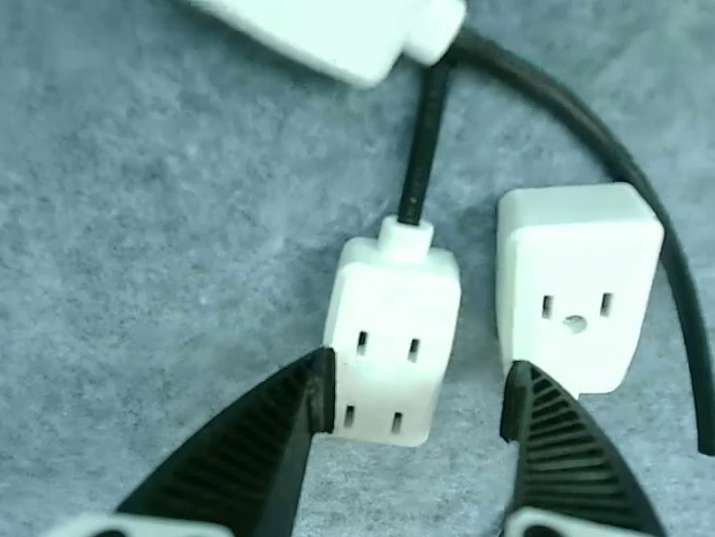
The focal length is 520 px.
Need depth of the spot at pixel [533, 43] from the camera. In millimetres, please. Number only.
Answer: 92
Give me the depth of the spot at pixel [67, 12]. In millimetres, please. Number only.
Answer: 90
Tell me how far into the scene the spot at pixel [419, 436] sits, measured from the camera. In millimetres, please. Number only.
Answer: 133
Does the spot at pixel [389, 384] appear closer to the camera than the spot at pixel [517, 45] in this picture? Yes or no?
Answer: no
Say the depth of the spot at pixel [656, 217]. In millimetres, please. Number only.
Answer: 107
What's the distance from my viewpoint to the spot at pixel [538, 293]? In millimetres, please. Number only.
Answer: 109
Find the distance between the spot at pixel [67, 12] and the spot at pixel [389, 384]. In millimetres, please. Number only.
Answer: 99
